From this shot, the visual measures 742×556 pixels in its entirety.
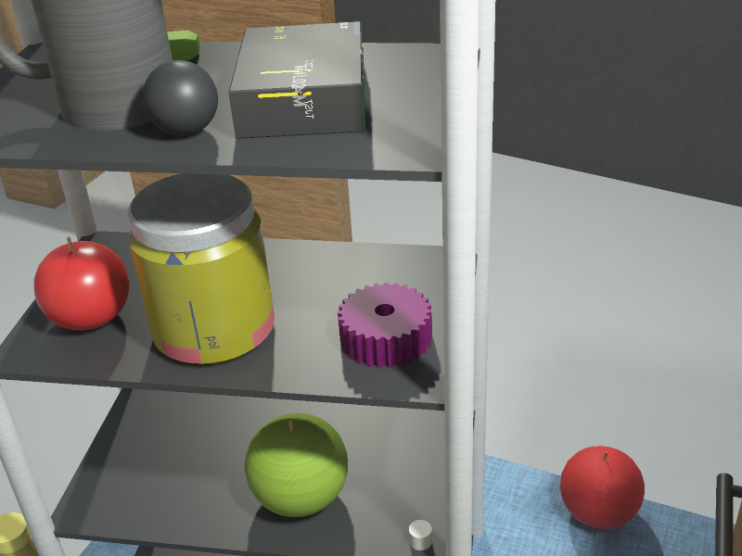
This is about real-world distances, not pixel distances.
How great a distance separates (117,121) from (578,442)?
1812 mm

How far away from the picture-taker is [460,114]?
0.432 meters

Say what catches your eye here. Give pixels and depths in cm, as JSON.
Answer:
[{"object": "box", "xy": [299, 81], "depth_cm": 49.2}, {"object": "jar", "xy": [201, 267], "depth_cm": 54.2}]

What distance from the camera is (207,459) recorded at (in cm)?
73.8

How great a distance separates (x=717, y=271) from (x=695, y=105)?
0.537 metres

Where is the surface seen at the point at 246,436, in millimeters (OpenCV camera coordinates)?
(-101, 129, 756)

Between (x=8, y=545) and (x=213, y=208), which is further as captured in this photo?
(x=8, y=545)

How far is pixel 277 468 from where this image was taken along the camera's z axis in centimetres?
64.6

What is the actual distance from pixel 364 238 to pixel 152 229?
93.66 inches

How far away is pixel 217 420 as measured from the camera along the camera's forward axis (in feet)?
2.538

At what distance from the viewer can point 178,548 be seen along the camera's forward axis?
2.209 ft

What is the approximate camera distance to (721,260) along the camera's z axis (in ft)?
8.896

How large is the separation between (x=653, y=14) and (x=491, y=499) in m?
2.240

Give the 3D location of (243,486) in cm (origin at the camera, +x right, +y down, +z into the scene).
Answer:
(-9.7, 15.9, 71.2)

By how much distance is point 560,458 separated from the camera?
211.9 cm

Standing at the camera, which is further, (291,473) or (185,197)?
(291,473)

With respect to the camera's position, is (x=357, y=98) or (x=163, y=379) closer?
(x=357, y=98)

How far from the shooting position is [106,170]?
0.492 meters
